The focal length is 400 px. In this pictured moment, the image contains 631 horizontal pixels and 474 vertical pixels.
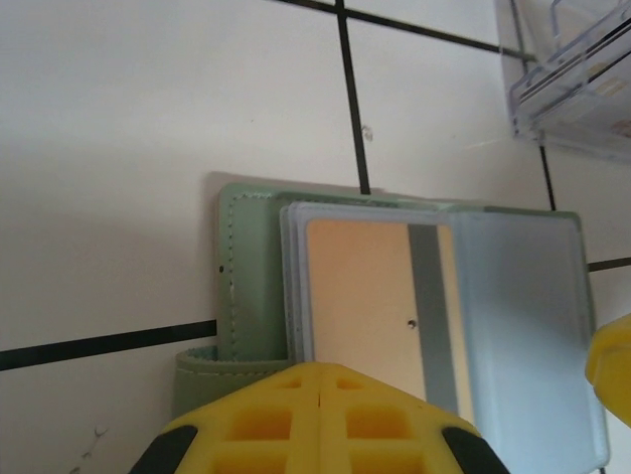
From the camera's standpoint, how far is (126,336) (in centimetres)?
9.3

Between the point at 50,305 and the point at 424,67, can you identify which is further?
the point at 424,67

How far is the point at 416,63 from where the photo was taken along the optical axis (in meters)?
0.15

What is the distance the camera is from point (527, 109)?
16.9cm

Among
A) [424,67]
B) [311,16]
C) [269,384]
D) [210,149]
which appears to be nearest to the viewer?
[269,384]

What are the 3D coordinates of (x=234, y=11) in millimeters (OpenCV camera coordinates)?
(-24, -67, 118)

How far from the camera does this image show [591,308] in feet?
0.55

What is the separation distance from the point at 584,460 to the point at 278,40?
185 mm

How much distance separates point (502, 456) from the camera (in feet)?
0.42

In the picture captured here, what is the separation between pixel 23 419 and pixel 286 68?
0.11 m

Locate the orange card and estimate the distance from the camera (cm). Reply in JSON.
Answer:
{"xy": [371, 296], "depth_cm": 11.1}

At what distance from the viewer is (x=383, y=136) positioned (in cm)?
13.7

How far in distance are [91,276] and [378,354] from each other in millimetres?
75

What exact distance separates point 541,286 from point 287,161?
108 millimetres

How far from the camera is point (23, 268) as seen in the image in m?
0.09

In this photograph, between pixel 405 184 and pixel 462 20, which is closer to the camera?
pixel 405 184

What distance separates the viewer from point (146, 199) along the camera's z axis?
0.10 metres

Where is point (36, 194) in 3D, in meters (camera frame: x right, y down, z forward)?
(-0.063, -0.010, 0.088)
